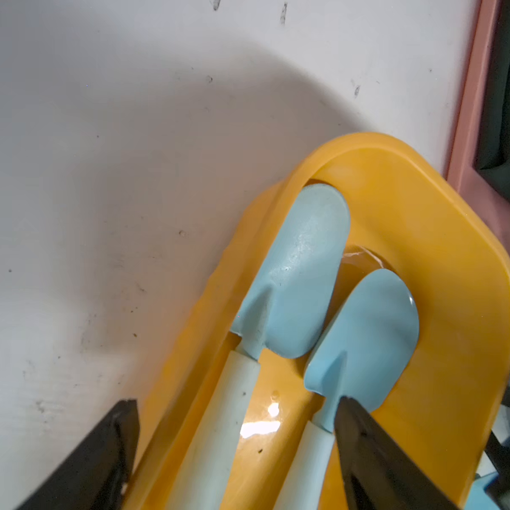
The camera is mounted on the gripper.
Please provide the x, y, z coordinates, in mm, of the shovel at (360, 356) in a frame centered at the closed fingertips of the gripper and aligned with the camera (x right, y forward, z up).
=> (75, 79, -11)
